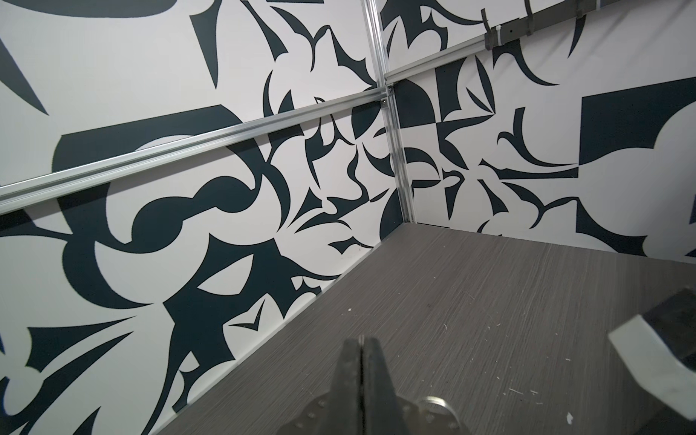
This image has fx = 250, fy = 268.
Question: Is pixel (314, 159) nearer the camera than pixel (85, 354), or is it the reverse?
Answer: Pixel (85, 354).

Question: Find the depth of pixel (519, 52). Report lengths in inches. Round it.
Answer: 21 inches.

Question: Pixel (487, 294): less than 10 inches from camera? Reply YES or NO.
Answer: NO.

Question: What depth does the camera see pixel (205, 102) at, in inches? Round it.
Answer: 19 inches.

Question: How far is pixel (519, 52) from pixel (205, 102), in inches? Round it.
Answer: 26 inches.

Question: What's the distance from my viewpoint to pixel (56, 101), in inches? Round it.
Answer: 14 inches.

